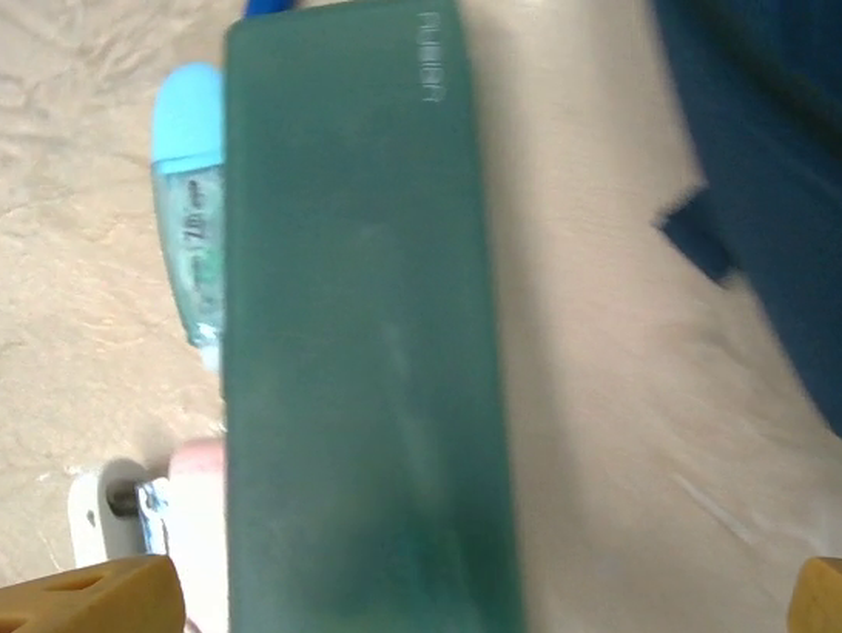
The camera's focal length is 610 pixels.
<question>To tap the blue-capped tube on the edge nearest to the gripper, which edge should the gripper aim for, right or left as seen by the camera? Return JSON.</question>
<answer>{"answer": "right"}</answer>
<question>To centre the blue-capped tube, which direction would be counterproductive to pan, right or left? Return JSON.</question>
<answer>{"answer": "right"}</answer>
